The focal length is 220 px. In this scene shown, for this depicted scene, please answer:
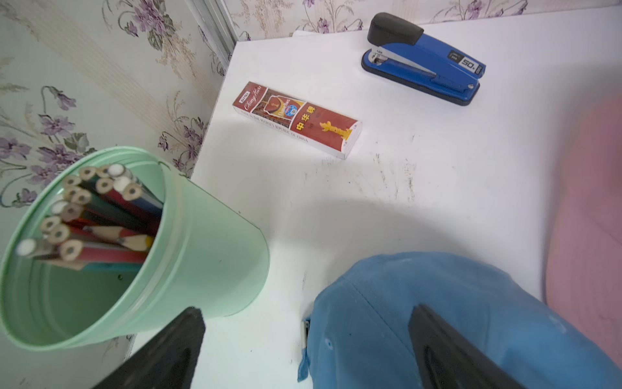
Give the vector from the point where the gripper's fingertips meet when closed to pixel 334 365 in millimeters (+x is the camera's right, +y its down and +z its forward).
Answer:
(17, 51, 40)

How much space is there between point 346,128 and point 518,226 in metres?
0.203

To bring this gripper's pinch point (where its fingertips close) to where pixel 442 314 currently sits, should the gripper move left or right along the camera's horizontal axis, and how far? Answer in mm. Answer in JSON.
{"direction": "right", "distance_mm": 70}

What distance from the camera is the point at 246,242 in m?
0.203

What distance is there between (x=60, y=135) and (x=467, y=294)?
1.215 ft

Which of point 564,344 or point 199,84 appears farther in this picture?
point 199,84

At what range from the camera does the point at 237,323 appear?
23.5 cm

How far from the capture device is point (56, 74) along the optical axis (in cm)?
21.7

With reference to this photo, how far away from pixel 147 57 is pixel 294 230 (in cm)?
30.2

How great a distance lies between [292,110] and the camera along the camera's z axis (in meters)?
0.307

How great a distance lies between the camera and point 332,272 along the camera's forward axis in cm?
23.5

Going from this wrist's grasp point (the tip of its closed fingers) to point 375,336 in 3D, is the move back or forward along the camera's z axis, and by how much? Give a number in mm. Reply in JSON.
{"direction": "forward", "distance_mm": 24}

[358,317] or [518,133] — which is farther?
[518,133]

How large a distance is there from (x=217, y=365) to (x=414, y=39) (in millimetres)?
406

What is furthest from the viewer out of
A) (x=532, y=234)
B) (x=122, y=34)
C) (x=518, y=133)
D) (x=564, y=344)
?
(x=122, y=34)

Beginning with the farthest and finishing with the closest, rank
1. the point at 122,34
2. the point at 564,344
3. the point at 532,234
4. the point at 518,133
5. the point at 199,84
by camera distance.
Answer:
the point at 199,84 → the point at 122,34 → the point at 518,133 → the point at 532,234 → the point at 564,344

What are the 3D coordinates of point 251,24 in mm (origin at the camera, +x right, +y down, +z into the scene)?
(-106, -300, 419)

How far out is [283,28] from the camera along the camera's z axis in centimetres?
41.4

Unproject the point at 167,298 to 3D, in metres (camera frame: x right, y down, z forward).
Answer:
(-0.079, 0.056, 0.123)

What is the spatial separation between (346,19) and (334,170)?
279mm

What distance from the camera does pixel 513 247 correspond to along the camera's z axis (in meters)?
0.210

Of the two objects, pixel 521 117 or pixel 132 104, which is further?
pixel 132 104

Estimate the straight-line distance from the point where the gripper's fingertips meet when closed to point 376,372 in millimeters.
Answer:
54

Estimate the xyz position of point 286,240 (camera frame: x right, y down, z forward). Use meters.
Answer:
(-0.024, 0.054, 0.257)

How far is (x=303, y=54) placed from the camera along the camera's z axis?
1.203 feet

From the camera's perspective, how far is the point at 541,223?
21.2 centimetres

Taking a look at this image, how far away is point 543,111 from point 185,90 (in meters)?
0.498
